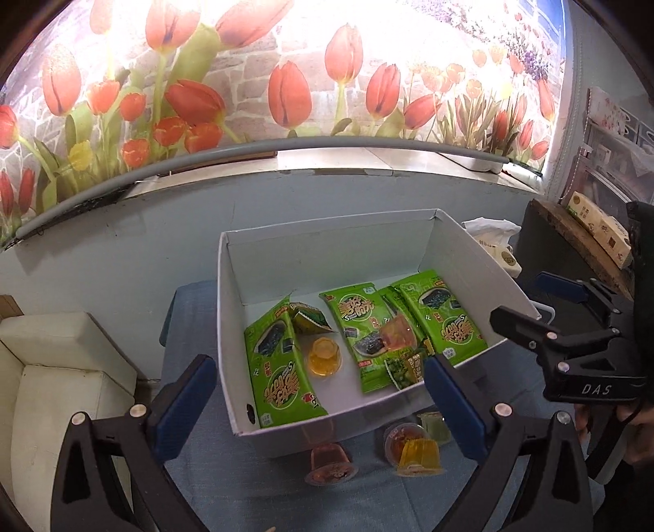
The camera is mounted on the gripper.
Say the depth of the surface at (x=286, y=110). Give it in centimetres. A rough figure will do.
29 centimetres
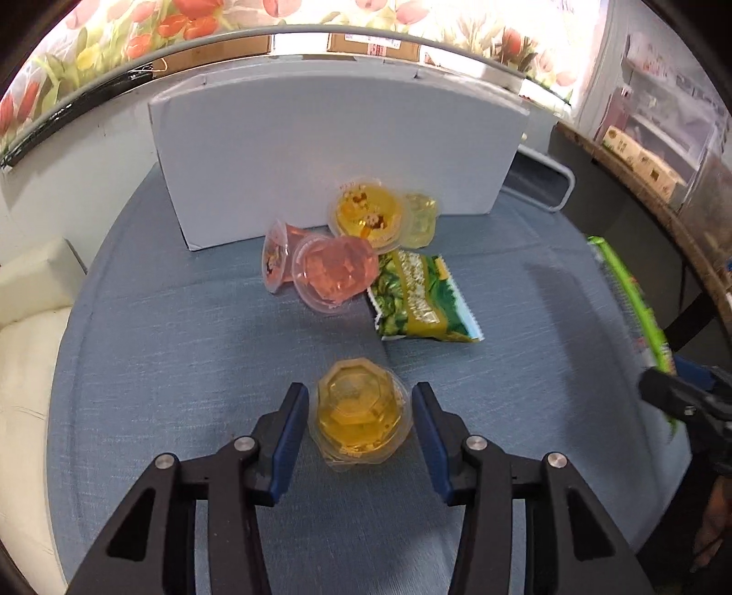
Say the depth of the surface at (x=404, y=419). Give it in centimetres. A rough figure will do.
12 centimetres
